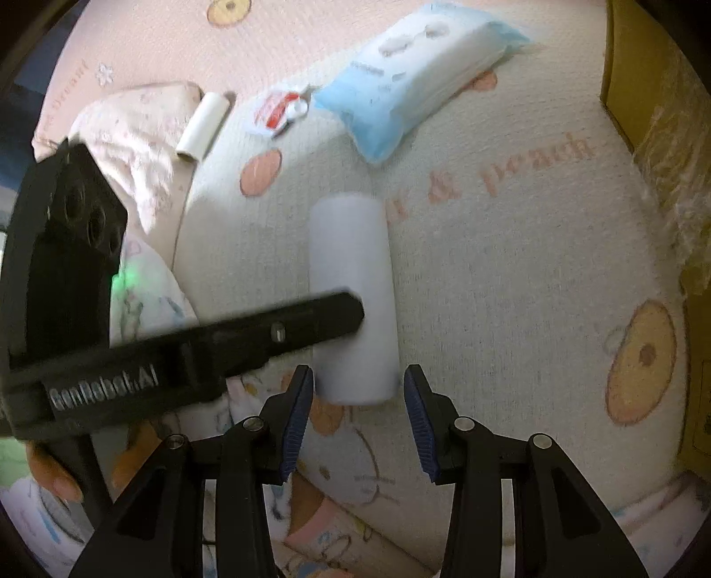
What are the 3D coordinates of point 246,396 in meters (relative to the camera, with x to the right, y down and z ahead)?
(-0.078, 0.071, 0.175)

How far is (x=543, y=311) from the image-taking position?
9.7 cm

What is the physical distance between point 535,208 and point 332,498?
196mm

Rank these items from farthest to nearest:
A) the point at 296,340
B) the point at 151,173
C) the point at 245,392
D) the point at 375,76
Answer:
the point at 151,173 > the point at 245,392 > the point at 375,76 > the point at 296,340

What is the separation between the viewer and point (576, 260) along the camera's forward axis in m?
0.092

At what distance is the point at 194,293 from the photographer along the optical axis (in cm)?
22.8

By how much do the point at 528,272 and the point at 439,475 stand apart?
0.091 metres

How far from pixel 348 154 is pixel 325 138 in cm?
3.1

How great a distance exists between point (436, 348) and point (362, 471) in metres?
0.078

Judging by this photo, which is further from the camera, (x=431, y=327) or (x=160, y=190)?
(x=160, y=190)

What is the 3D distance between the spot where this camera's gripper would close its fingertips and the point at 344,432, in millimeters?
38

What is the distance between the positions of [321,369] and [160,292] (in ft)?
0.575

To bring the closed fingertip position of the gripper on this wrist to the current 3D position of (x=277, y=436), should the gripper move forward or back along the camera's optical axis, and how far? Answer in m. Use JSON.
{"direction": "back", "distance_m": 0.058}

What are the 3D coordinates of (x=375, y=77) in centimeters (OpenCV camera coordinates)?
(1.2, -12.2, 11.4)

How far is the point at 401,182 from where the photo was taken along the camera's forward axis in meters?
0.140

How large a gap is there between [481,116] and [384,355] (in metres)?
0.145

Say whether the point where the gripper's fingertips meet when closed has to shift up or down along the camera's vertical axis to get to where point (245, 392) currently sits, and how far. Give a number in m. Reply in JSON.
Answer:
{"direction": "down", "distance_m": 0.032}

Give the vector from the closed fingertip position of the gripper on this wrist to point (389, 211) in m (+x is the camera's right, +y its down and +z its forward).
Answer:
(0.018, -0.082, 0.012)

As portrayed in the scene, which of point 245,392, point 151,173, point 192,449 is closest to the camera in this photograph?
point 192,449

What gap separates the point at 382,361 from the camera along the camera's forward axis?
0.361 ft

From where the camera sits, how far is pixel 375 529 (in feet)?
0.391

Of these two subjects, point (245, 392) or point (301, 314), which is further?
point (245, 392)

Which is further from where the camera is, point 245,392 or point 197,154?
point 197,154

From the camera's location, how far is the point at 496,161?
116 mm

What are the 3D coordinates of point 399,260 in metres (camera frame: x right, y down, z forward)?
(0.022, -0.018, 0.134)

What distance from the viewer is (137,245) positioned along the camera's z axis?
202mm

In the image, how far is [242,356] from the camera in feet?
0.242
